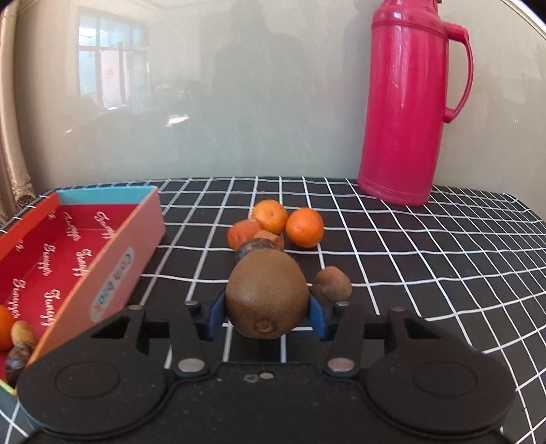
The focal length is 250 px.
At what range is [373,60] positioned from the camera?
0.958ft

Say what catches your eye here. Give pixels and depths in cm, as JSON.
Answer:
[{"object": "kiwi", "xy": [267, 294], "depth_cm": 10.7}, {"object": "red box", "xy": [82, 260], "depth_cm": 22.4}]

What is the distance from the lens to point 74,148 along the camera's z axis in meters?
0.422

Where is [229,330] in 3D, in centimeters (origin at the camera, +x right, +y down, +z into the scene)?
(-2.8, 7.0, 17.2)

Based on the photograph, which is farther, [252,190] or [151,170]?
[151,170]

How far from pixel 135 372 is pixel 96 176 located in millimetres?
559

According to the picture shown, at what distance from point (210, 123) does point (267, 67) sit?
14.1cm

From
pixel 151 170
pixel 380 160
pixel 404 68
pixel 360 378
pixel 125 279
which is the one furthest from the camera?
pixel 151 170

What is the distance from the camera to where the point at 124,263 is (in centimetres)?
18.3

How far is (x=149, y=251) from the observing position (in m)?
0.235

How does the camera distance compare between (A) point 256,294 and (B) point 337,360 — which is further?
(A) point 256,294

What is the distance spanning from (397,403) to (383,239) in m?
0.254

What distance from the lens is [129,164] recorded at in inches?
17.65

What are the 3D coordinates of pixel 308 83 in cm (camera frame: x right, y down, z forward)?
(6.8, -25.1, 37.1)

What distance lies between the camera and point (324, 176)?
18.01 inches

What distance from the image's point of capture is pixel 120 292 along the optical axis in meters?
0.176

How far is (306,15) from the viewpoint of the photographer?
0.305 meters
